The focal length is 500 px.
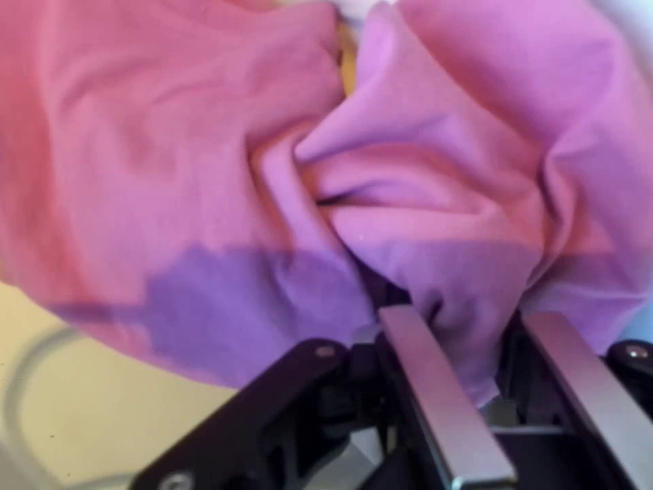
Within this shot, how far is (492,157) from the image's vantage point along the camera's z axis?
0.144 metres

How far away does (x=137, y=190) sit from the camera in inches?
6.53

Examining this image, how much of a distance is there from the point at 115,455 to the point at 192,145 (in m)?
0.176

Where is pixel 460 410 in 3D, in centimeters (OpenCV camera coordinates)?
(2.4, 3.0, 8.8)

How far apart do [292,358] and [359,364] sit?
18 mm

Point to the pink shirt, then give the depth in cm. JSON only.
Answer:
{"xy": [388, 229], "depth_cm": 13.5}

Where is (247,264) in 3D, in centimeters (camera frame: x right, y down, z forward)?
(-2.4, 0.6, 15.3)

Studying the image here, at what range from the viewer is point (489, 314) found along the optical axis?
134mm

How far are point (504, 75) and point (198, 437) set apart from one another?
13.6 centimetres

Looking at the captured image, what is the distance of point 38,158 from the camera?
185 millimetres

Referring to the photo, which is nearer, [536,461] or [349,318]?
[536,461]

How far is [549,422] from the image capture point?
0.370ft

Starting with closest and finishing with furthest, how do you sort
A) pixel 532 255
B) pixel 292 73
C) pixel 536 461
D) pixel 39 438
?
pixel 536 461 < pixel 532 255 < pixel 292 73 < pixel 39 438

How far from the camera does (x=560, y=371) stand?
4.16 inches

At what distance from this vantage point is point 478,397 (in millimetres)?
143

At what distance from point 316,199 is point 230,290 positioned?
3.9cm

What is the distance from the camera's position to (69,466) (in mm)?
253

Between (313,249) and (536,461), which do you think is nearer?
(536,461)
